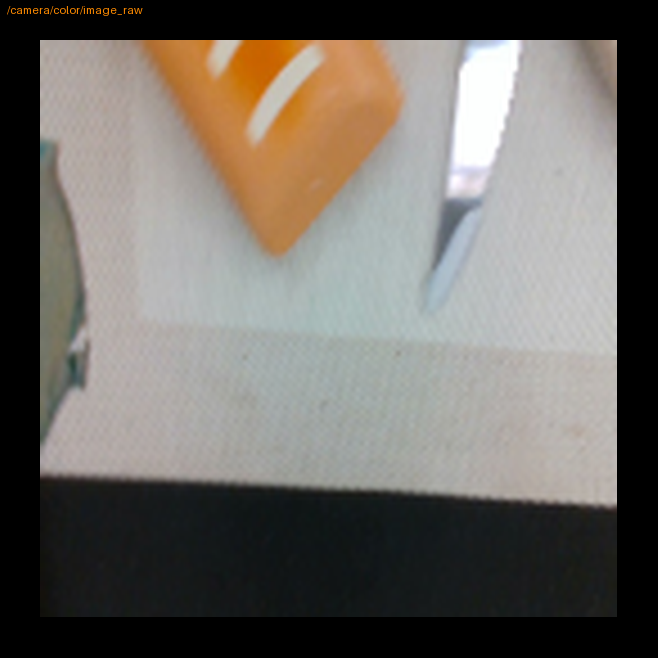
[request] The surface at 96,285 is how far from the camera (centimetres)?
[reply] ~19.7 cm
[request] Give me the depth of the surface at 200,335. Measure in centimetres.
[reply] ~20.2 cm
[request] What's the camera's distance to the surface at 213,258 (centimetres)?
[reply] ~19.5 cm
